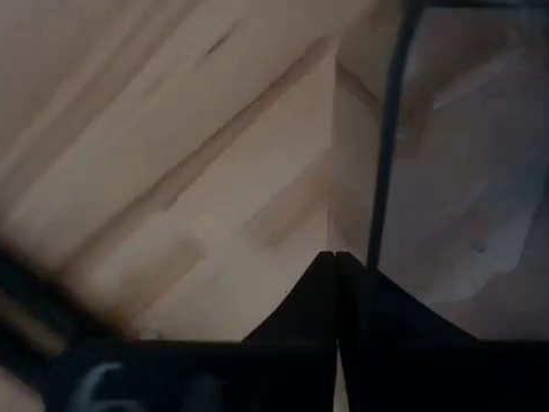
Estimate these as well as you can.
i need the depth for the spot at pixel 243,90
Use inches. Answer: about 9.3 inches
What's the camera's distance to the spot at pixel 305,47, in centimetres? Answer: about 22.7 centimetres
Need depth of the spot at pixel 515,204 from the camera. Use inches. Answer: about 9.5 inches
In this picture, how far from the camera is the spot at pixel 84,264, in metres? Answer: about 0.279 metres
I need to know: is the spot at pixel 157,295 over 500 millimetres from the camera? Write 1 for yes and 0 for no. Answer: 0
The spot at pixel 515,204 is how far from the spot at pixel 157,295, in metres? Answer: about 0.265 metres
